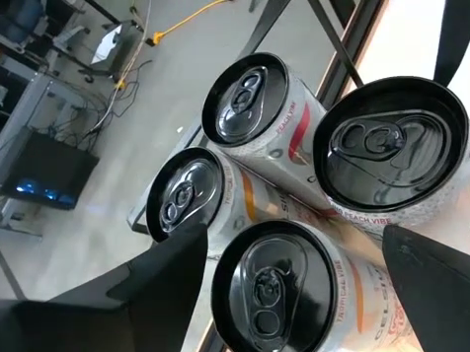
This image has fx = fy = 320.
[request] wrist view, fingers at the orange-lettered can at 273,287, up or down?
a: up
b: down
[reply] b
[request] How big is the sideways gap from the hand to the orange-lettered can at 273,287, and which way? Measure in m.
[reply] 0.007 m to the left
